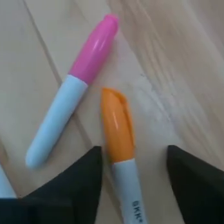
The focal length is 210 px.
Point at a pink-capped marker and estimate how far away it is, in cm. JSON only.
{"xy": [71, 90], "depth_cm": 9.3}
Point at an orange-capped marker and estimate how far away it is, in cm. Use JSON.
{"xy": [120, 145], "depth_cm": 9.0}
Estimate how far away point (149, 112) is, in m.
0.099
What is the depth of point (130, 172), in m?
0.090
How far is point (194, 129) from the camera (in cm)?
9.8
